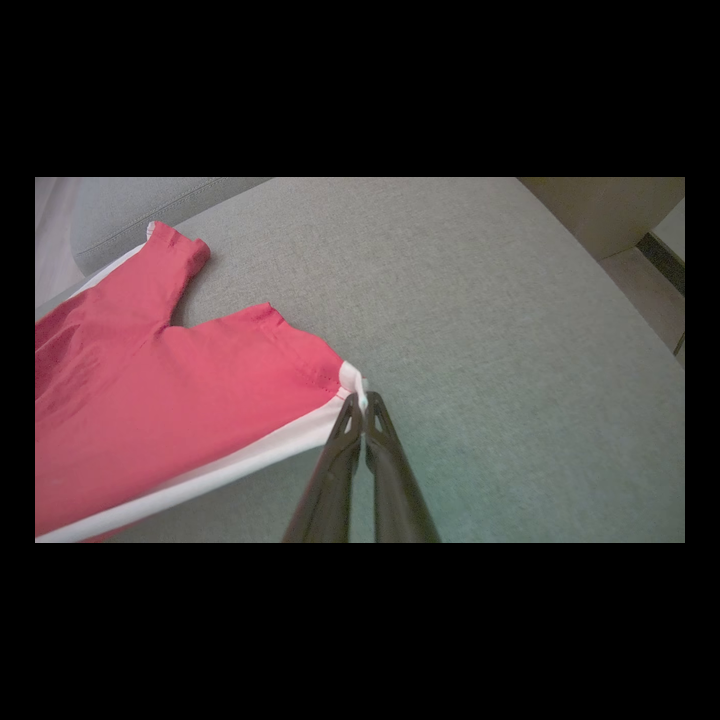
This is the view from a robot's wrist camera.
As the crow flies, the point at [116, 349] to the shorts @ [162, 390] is 84 millimetres.
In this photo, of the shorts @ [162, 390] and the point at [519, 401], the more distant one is the shorts @ [162, 390].
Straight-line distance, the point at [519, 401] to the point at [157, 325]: 317 millimetres.
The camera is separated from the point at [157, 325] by 233 millimetres.
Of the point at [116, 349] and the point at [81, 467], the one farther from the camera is the point at [116, 349].
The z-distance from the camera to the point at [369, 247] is 240 millimetres.
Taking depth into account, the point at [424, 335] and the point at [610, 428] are 138 millimetres apart.
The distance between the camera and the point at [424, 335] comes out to 198 millimetres.
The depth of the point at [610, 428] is 159 millimetres.
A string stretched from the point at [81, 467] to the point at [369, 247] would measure 304 millimetres.
